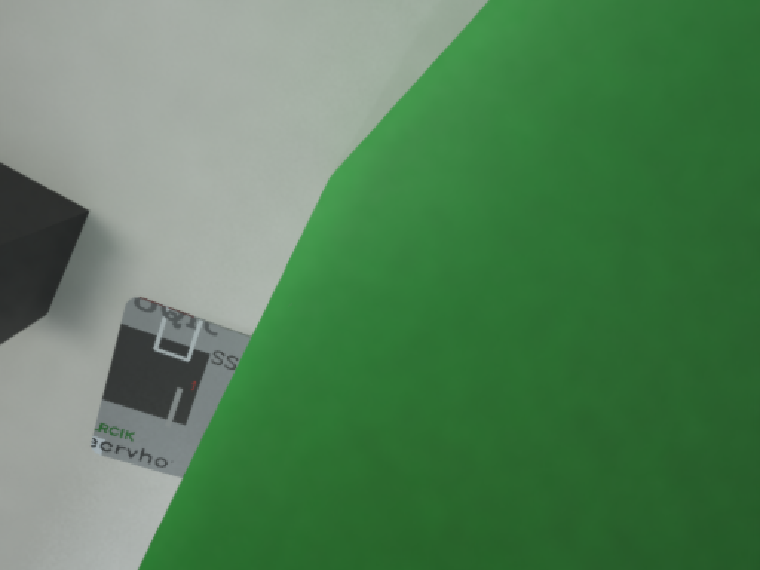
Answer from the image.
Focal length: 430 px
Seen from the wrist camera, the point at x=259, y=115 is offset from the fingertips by 2.5 centimetres left.
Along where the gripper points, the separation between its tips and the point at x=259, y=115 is 3.6 centimetres.
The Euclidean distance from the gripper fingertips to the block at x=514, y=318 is 7.1 centimetres.
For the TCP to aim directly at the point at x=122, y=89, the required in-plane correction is 5.2 centimetres left and 5.4 centimetres up.
